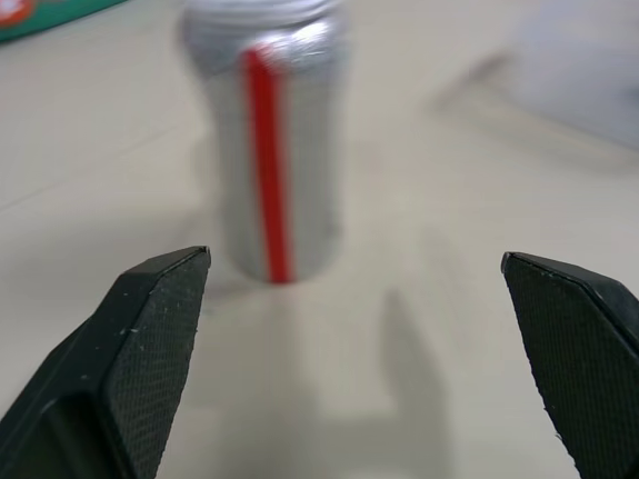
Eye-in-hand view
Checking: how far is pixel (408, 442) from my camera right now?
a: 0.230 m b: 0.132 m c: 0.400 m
b
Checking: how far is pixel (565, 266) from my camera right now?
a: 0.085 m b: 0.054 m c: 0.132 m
a
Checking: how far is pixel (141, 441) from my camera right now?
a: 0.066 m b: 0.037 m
a
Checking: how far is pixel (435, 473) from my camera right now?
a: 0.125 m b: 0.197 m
a
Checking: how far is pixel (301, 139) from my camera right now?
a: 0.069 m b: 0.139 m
b
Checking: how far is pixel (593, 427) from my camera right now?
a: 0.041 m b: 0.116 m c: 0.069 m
c
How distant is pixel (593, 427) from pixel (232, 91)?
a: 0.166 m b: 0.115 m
b
